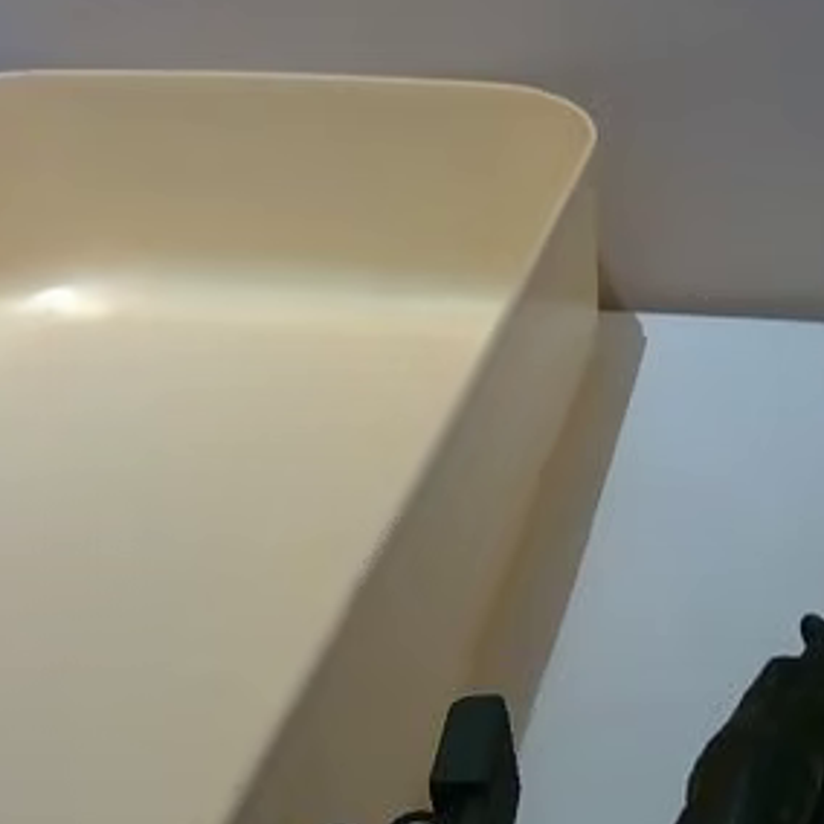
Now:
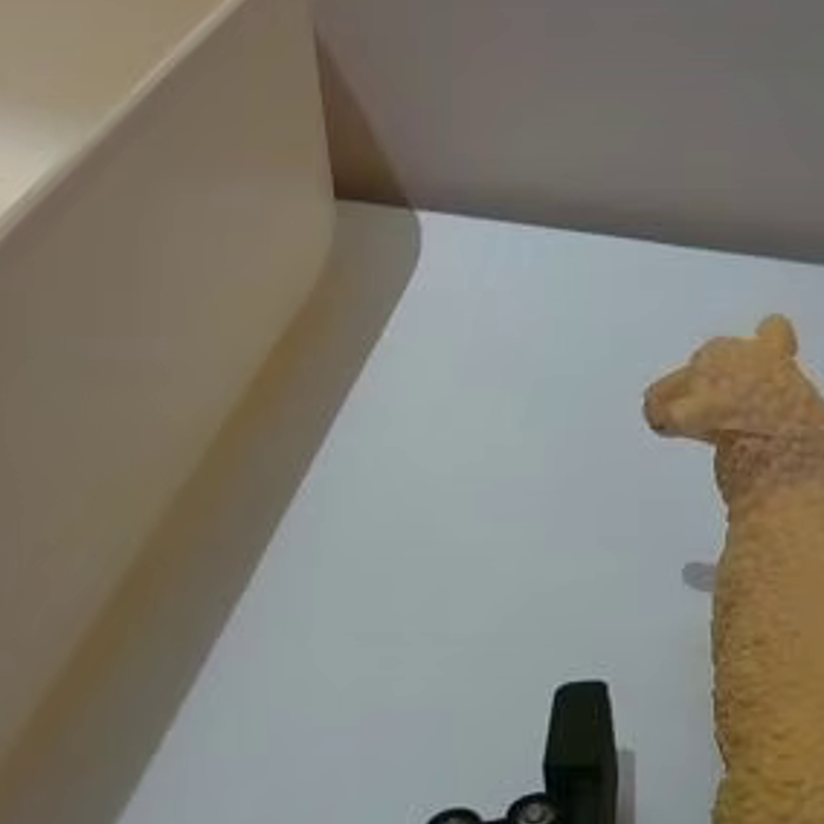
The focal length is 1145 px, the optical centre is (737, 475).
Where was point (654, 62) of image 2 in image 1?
[796, 198]
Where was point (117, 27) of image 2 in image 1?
[430, 209]
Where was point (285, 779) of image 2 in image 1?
[648, 643]
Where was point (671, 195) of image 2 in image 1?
[809, 290]
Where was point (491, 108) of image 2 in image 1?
[681, 241]
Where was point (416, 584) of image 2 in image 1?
[700, 533]
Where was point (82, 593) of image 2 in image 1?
[517, 533]
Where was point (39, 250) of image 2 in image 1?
[524, 313]
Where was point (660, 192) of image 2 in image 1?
[801, 289]
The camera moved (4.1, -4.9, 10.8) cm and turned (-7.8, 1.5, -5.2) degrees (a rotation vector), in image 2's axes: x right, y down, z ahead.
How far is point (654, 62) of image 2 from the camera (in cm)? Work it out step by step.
Same point in image 1: (796, 198)
Lens distortion: small
Corrected for the turn = (796, 198) rotated by (7.8, -1.5, 5.2) degrees = (801, 33)
Parallax in x = 801 - 654 = 147 px
Pixels from centre = 801 - 737 = 64 px
Depth = (focal length * move right - pixels from centre * move ahead) / parallax = (1145 * 4.1 - 64 * 10.8) / 147 = (4694.5 - 691.2) / 147 = 4003.3 / 147 = 27.2 cm
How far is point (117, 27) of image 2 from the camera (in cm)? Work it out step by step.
Same point in image 1: (430, 209)
Lens distortion: too large to triangulate
Depth by eye: about 26.7 cm
